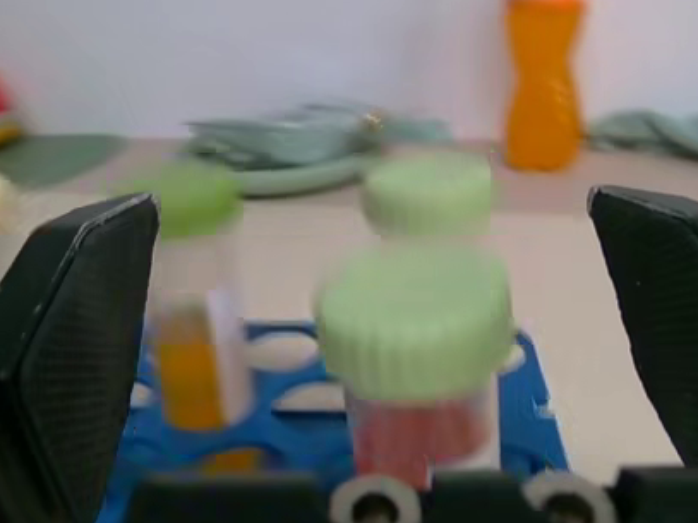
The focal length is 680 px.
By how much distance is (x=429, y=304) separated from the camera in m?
0.113

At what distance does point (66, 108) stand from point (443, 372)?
765 millimetres

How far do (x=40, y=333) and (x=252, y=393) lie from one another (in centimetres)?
15.0

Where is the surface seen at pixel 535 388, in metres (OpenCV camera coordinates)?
(0.056, 0.038, 0.208)

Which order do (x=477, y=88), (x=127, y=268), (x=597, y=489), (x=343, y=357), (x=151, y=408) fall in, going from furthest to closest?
(x=477, y=88) > (x=151, y=408) > (x=343, y=357) > (x=127, y=268) > (x=597, y=489)

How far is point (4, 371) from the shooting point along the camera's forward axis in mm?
61

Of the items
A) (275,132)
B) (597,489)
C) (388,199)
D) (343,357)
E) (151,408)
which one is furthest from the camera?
(275,132)

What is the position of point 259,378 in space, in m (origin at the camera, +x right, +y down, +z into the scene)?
(-0.029, 0.038, 0.222)

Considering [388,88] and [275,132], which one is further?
[388,88]

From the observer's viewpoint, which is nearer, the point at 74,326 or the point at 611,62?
the point at 74,326

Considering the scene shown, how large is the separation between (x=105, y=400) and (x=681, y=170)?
53.3cm

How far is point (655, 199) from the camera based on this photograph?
0.088m

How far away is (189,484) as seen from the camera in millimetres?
52

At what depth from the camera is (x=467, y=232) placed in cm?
17.1

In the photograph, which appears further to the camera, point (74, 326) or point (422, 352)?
point (422, 352)

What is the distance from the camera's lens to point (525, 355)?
225 mm

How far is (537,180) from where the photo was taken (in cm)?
52.4

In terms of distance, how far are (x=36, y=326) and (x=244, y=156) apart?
1.601 feet

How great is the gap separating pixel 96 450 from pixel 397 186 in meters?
0.116

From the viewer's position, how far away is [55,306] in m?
0.068

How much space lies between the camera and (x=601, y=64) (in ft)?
1.889

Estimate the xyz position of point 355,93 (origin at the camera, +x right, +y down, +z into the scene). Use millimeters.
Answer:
(8, -164, 651)

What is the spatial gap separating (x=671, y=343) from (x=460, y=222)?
3.48 inches
